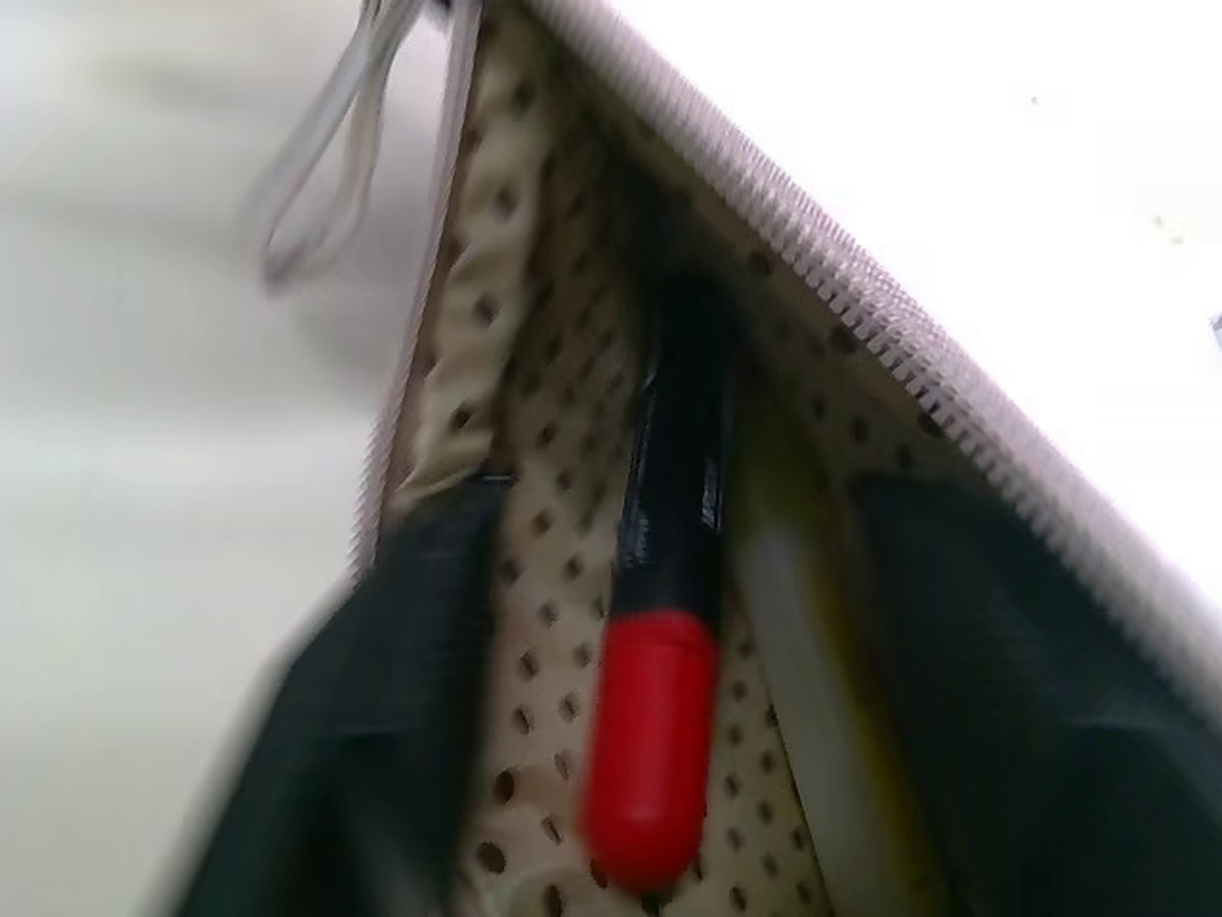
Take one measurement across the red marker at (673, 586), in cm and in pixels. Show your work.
Real size ≈ 1.5 cm
Endpoints: (617, 579), (719, 592)
Size in pixels = sqrt((719 - 617)^2 + (592 - 579)^2) = 103 px
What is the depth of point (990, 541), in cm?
7.1
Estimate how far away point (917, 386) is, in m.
0.08
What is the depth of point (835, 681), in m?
0.10
